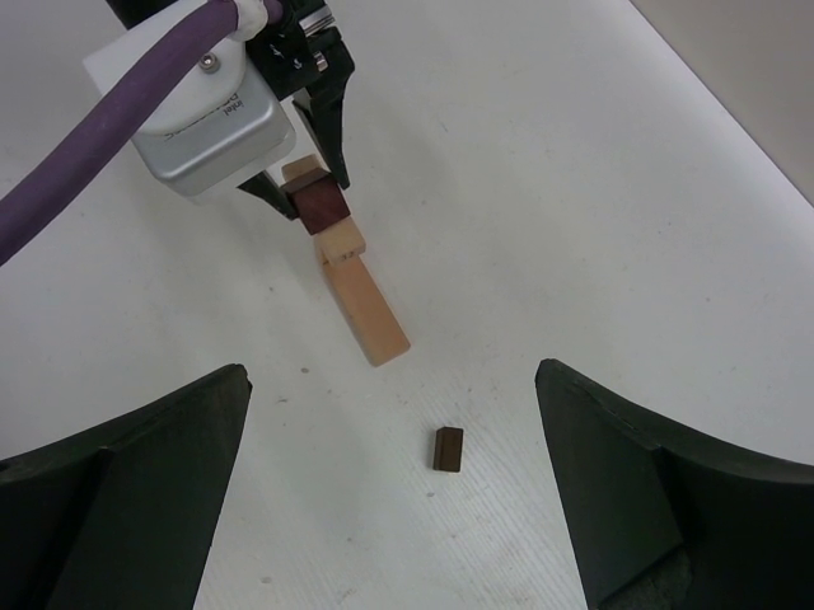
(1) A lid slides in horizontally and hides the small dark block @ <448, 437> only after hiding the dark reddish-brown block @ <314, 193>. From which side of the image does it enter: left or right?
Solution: Left.
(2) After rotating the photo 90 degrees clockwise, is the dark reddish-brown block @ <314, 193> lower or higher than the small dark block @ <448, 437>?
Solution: Higher.
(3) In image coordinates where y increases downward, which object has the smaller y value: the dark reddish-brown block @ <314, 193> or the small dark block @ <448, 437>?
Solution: The dark reddish-brown block.
